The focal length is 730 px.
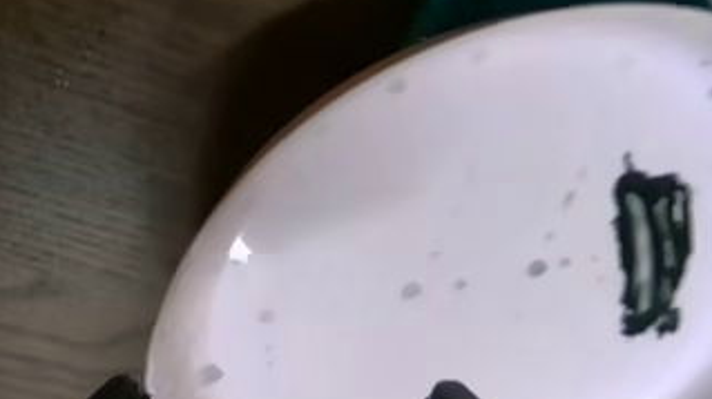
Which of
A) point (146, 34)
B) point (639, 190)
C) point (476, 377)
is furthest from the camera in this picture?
point (476, 377)

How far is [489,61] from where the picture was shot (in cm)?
16.2

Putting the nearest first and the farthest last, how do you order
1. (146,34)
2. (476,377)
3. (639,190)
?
1. (146,34)
2. (639,190)
3. (476,377)

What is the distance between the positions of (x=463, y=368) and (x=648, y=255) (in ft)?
0.196

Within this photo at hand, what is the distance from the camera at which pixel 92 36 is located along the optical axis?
163mm

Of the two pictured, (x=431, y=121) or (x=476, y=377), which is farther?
(x=476, y=377)

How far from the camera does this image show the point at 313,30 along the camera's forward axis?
0.171 m

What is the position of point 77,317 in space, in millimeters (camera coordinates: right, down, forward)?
(-80, 34, 203)

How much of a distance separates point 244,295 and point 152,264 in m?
0.034

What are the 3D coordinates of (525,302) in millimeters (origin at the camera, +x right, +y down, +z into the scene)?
(46, 28, 206)

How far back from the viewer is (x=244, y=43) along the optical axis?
170 mm

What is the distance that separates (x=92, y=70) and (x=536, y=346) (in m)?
0.144

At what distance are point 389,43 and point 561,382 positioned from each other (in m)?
0.118

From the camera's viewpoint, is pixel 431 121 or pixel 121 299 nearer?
pixel 431 121

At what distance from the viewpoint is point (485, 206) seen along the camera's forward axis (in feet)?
0.608

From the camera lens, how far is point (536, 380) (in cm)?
22.4

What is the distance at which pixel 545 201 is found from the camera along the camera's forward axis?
0.189 meters

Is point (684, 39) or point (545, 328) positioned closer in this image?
point (684, 39)

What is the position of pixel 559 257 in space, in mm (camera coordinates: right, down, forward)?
(53, 15, 200)

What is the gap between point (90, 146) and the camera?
0.581 feet

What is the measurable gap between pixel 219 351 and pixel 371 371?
0.145 ft

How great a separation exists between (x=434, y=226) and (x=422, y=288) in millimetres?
20

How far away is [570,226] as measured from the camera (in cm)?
19.5
